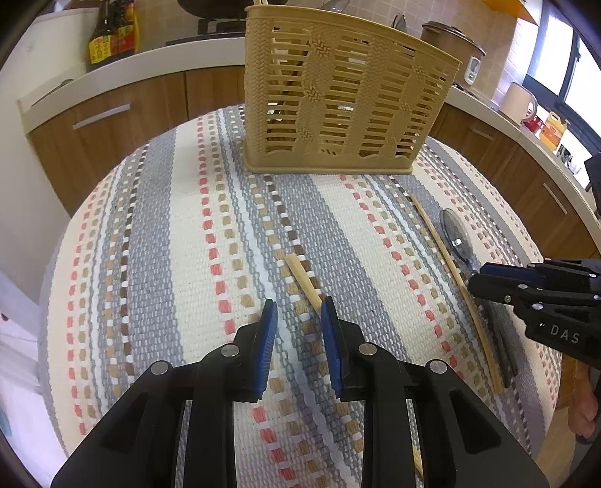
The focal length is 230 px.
Please compare the surface at 326,252 and the surface at 250,355 and say which is nearer to the camera.
a) the surface at 250,355 b) the surface at 326,252
a
What's the depth of the surface at 105,282 in this frame?
a) 0.081 metres b) 0.122 metres c) 0.277 metres d) 0.184 metres
b
distance camera the surface at 311,132
a) 0.086 metres b) 0.059 metres c) 0.123 metres d) 0.178 metres
d
Which of these is closer to the viewer: the surface at 171,90 or the surface at 205,307?
a) the surface at 171,90 b) the surface at 205,307
b
Please compute the straight-line distance between the surface at 199,85 and the surface at 250,355.
a) 0.263 metres b) 0.413 metres
b
Find the distance between the surface at 199,85 and the camera.
a) 0.302 metres b) 0.461 metres
a
How far is the surface at 311,132 located from the surface at 171,90?
a) 0.522 metres b) 0.307 metres
b
